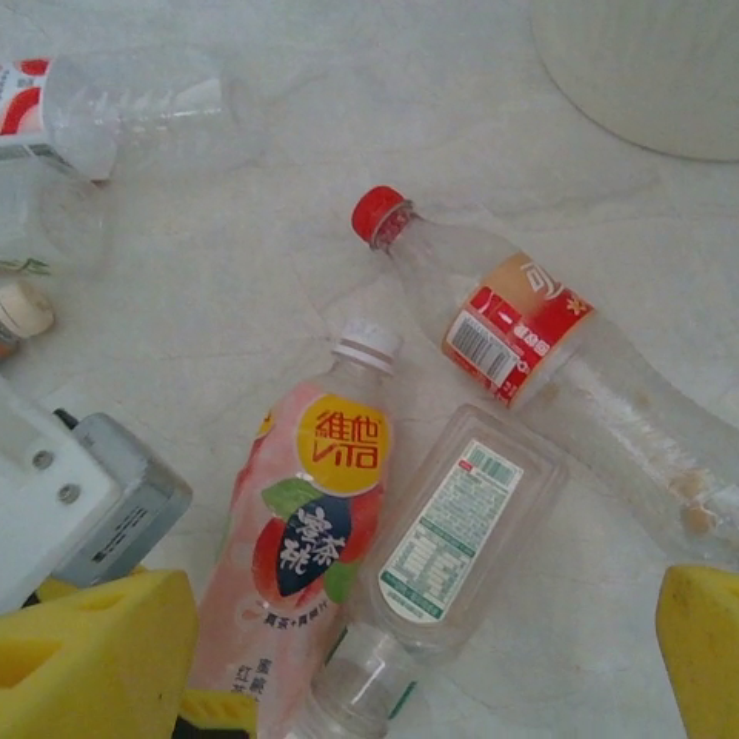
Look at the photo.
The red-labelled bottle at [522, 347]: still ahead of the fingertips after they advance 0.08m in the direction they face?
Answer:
yes
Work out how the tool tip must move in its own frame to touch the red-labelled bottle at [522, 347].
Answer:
right: 44mm / down: 33mm / forward: 170mm
